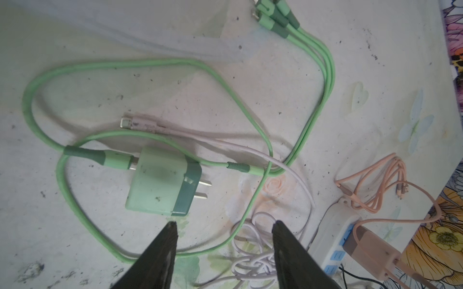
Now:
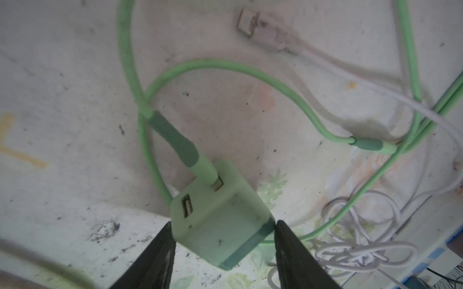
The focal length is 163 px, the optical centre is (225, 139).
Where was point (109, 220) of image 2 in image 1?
[35, 262]
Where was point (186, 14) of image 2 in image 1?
[84, 123]
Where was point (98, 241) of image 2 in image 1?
[24, 282]
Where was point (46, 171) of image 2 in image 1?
out of view
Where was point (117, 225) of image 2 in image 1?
[42, 266]
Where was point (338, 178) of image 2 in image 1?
[235, 205]
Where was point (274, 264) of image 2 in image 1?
[199, 283]
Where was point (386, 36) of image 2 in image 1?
[234, 114]
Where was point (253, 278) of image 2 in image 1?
out of view
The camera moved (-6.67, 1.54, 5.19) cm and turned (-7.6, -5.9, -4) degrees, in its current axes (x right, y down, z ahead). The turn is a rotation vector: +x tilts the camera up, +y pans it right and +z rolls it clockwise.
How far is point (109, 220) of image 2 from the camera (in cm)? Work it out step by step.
In image 1: (35, 262)
Lens distortion: small, but non-square pixels can throw off triangulation
Estimated depth: about 9.2 cm
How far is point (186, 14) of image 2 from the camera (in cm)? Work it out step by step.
In image 1: (84, 123)
Lens distortion: small, but non-square pixels can throw off triangulation
Estimated depth: about 6.5 cm
